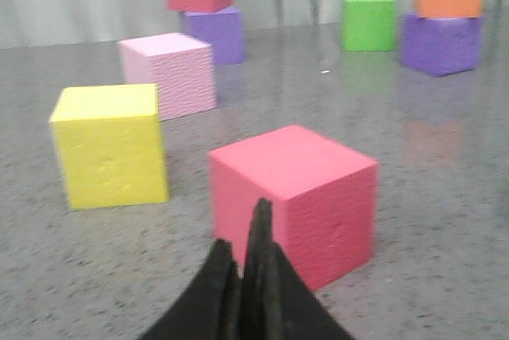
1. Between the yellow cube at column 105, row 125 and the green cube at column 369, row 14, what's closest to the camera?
the yellow cube
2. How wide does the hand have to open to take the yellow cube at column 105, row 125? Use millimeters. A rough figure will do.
61 millimetres
